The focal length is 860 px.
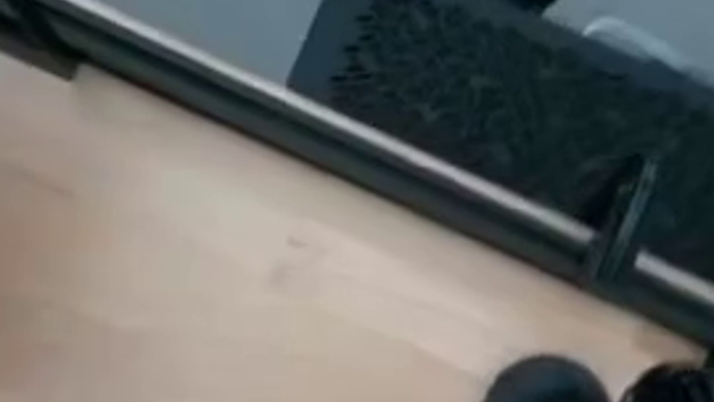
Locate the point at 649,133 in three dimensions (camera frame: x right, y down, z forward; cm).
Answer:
(26.8, -6.3, 76.8)

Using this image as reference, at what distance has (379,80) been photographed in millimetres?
770

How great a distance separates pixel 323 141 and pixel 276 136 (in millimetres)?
23

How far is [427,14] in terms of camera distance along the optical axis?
2.590ft

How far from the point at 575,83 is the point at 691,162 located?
13.0 centimetres

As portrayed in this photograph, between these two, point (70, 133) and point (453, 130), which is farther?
point (453, 130)

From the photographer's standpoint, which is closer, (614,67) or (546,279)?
(546,279)

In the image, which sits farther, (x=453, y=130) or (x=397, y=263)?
(x=453, y=130)

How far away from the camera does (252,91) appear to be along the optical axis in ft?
1.450

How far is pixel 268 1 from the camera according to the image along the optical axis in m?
1.420

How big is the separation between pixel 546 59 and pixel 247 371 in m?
0.475

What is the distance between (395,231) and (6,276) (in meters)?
0.184

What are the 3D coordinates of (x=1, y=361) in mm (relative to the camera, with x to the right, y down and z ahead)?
(-162, 75, 422)

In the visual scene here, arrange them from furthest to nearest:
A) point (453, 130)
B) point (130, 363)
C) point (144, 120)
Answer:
point (453, 130) → point (144, 120) → point (130, 363)

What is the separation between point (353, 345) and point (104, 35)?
0.191m

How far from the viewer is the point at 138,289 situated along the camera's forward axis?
432mm

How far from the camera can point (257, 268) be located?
17.17 inches

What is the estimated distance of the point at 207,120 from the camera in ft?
1.500

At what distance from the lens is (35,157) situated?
45.0 cm

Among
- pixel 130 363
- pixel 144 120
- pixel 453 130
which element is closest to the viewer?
pixel 130 363

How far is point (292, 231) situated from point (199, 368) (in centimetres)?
8.1

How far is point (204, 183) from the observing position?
448 mm

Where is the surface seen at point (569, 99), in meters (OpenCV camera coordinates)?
(0.194, -0.092, 0.774)
